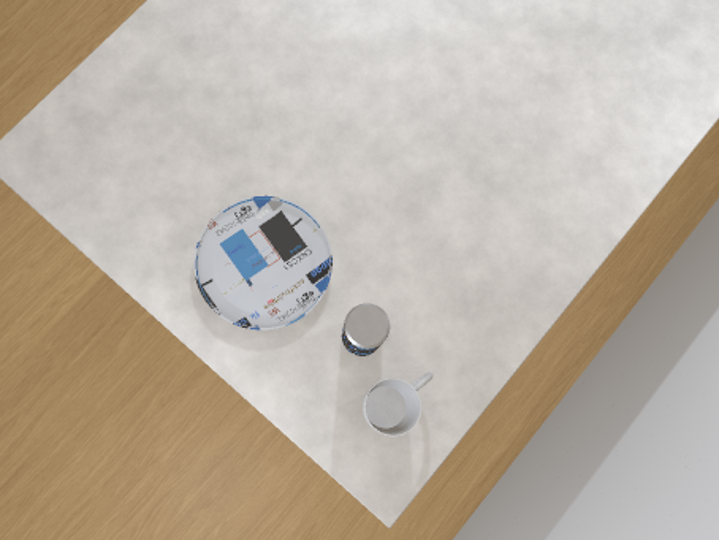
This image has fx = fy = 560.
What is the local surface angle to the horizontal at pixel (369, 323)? 0 degrees
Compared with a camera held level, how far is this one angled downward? 76 degrees
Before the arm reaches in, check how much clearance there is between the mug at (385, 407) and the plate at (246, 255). 0.156 m
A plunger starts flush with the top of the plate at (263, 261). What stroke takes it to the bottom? 0.015 m
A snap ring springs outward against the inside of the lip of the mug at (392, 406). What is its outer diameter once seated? 0.079 m
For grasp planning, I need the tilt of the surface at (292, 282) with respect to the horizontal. 0 degrees
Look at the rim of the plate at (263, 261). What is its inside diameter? 0.221 m
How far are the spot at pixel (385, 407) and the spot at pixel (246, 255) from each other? 0.338 m
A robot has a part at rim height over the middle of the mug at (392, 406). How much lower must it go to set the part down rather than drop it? 0.099 m
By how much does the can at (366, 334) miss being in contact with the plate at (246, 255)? 0.055 m
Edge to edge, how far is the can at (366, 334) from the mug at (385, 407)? 0.046 m
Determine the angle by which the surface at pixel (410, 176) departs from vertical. 90 degrees
